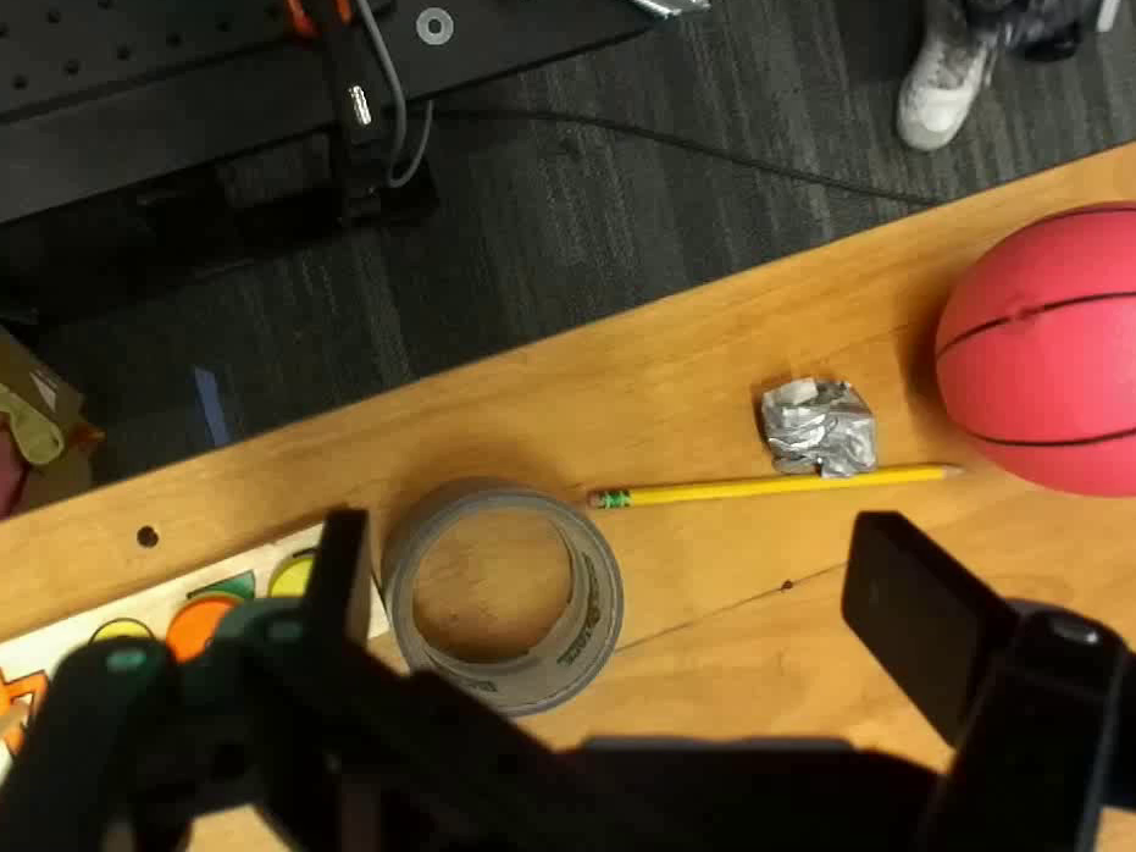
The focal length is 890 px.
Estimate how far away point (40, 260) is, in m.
1.19
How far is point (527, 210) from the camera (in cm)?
130.4
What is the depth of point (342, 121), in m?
0.43
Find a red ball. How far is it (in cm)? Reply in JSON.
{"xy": [1092, 352], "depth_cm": 33.6}
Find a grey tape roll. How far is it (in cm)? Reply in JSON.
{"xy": [568, 657], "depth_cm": 37.0}
